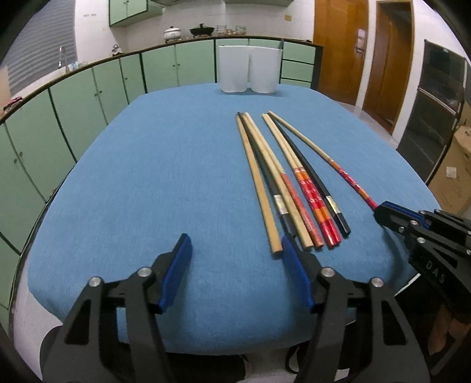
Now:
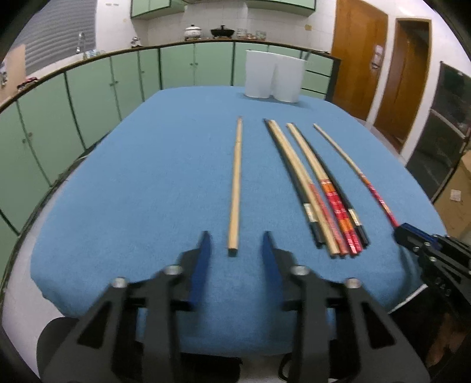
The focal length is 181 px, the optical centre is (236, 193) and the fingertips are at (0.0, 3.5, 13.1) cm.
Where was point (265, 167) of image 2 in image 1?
[240, 161]
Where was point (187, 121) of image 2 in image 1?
[163, 123]
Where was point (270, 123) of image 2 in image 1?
[244, 116]
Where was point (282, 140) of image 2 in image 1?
[254, 131]
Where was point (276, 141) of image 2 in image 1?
[248, 133]
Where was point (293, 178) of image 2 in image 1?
[264, 169]
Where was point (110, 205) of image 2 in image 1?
[92, 213]
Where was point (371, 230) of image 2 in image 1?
[352, 216]
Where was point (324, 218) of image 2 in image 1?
[297, 208]
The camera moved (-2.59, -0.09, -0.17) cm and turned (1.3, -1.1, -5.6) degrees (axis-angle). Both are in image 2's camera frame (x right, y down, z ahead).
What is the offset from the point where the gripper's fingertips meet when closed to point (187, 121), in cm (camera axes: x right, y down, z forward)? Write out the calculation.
Same point in image 1: (163, 123)
Lens distortion: too large to triangulate
Depth ~ 28.3 cm
Right of the camera ~ -8.3 cm
Down from the camera ~ -12.2 cm
Offset = (right, down, depth) - fingertips = (-8.3, -12.2, 28.3) - (0.0, 3.5, 13.1) = (-8.3, -15.7, 15.2) cm
If I closed now, would that point be between the fingertips? no
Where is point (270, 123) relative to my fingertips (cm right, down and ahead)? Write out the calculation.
Same point in image 1: (244, 116)
Lens distortion: too large to triangulate
Depth ~ 27.6 cm
Right of the camera ~ 5.5 cm
Down from the camera ~ -11.4 cm
Offset = (right, down, depth) - fingertips = (5.5, -11.4, 27.6) - (0.0, 3.5, 13.1) = (5.5, -14.9, 14.5) cm
If I closed now, would that point be between the fingertips? no
